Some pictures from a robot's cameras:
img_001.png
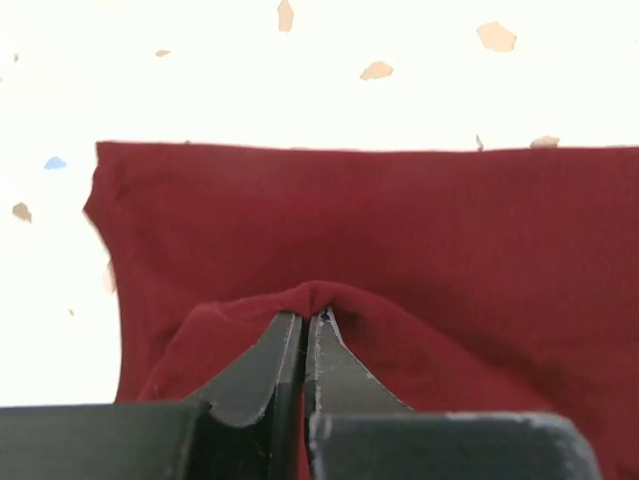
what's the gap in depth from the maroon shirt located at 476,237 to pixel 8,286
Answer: About 0.067m further away.
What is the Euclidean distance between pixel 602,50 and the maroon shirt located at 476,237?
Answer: Around 0.109m, point to point.
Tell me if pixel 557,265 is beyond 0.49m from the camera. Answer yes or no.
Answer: No
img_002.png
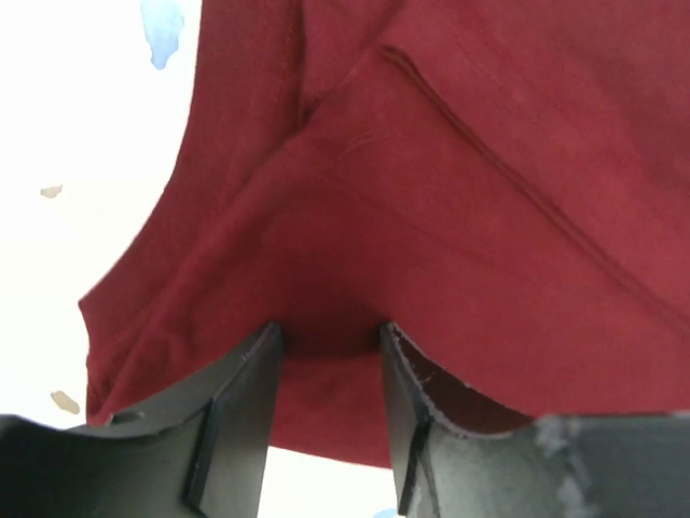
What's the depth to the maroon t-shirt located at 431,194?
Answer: 0.130m.
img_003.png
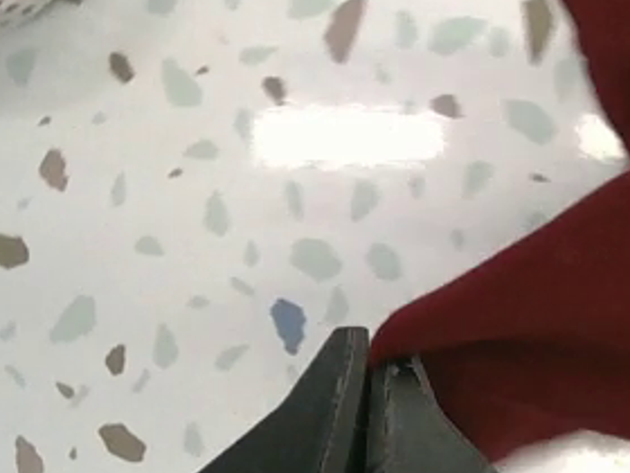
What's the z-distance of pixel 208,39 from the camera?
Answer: 0.352m from the camera.
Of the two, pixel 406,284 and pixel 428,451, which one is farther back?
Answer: Looks like pixel 406,284.
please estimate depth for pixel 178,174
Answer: It's roughly 0.356m from the lens.
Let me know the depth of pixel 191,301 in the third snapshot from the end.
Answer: 0.257m, roughly.
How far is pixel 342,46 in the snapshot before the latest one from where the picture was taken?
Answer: About 0.115m.
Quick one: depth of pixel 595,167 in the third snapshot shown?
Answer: 0.313m, roughly.
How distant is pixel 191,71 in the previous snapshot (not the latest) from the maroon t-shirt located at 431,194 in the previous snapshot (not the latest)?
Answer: It's about 0.078m.
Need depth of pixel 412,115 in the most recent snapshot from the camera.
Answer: Maybe 0.331m.
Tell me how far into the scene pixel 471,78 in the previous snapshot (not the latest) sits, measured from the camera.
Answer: Somewhere near 0.119m.
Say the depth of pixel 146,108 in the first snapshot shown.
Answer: I'd say 0.268m.
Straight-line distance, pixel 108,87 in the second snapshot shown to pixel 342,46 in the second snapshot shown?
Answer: ~0.067m
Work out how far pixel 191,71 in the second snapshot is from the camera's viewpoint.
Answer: Around 0.117m.
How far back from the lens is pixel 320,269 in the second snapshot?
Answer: 0.137m, roughly.
